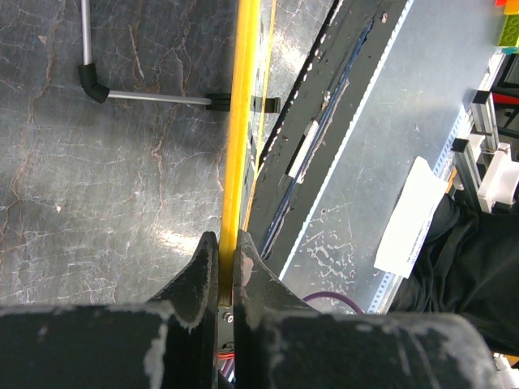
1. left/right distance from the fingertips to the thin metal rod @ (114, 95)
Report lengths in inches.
Left: 3.0 in.
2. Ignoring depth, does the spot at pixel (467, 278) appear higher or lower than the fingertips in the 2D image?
Lower.
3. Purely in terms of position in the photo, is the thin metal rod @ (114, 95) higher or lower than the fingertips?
Higher.
